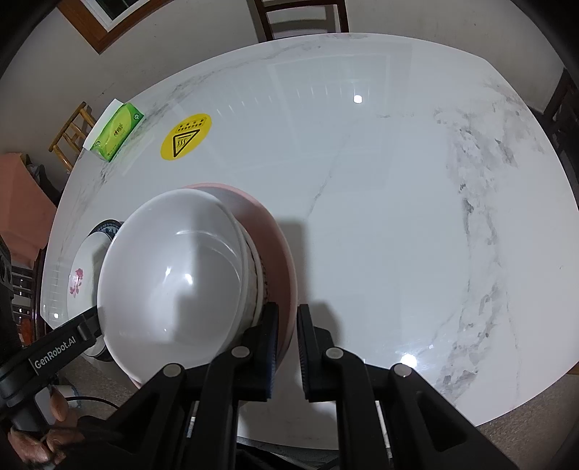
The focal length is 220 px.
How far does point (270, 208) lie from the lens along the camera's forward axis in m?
0.216

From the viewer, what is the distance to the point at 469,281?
15.2 cm

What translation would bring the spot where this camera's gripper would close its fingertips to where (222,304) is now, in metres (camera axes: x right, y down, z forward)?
(-0.043, 0.000, 0.012)

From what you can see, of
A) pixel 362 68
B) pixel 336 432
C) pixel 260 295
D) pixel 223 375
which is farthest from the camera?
pixel 362 68

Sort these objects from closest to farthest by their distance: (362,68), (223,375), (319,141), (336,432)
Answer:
(223,375) → (336,432) → (319,141) → (362,68)

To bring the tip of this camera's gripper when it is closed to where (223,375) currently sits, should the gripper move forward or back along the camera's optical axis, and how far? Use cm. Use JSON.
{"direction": "back", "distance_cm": 6.7}

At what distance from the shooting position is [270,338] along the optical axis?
0.085m

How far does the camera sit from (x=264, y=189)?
224 mm

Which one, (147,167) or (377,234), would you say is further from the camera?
(147,167)

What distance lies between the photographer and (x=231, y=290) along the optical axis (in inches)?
5.45

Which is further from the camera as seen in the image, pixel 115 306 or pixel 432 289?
pixel 432 289

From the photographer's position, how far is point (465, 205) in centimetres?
17.0

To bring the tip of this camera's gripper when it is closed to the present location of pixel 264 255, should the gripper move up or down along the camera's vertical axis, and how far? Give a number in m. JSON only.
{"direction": "up", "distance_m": 0.034}

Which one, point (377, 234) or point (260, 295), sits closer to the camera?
point (260, 295)

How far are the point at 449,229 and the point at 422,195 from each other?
4.3 cm

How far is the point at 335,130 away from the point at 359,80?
0.128 metres

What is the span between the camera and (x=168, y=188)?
0.864ft

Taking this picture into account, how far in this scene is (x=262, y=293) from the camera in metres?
0.105

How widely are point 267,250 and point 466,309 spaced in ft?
0.601

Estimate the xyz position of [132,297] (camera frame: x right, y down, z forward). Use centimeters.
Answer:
(-11.0, 3.4, 12.9)

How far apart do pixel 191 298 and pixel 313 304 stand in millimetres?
98

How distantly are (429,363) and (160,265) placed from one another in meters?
0.233

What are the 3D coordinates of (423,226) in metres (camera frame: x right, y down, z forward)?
(0.127, -0.022, 0.177)

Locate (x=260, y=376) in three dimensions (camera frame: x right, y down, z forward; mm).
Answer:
(-9, 44, 68)

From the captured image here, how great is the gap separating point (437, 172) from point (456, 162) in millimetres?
38

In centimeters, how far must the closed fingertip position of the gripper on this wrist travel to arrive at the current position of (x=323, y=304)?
6.0

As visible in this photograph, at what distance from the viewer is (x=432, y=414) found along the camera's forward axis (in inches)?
1.71
